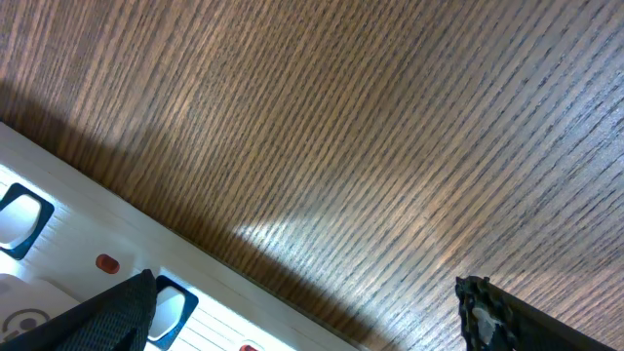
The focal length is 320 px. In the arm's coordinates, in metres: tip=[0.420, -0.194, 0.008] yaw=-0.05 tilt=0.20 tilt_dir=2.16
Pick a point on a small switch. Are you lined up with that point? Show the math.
Small switch: at (20, 213)
Spot straight below the gripper: (315, 257)
Offset right in the image ≈ -0.088 m
Offset up in the image ≈ 0.022 m
Image right, in the arm's axes = (cos(yaw), sin(yaw)) = (cos(-0.05), sin(-0.05)) = (0.999, -0.050)
Image up, in the arm's axes = (-sin(yaw), cos(yaw)) = (0.050, 0.999)
Move = offset right × image right + offset up × image up = -0.088 × (0.999, -0.050) + 0.022 × (0.050, 0.999) = (-0.087, 0.026) m
Target = tip + move = (0.420, -0.194) + (-0.087, 0.026) = (0.333, -0.168) m
Distance to move = √((-0.087)² + 0.026²) = 0.091 m
Lined up (within 0.02 m)? 0.091 ≥ 0.02, so no
